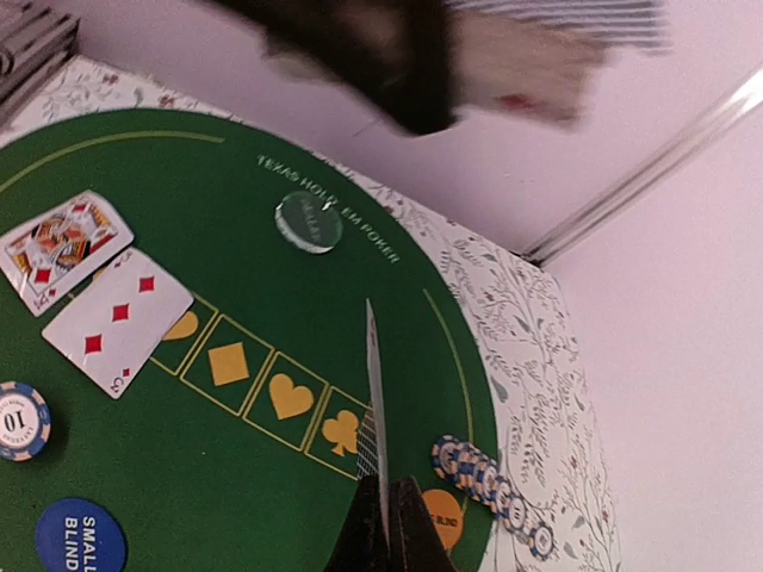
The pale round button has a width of 0.060 m.
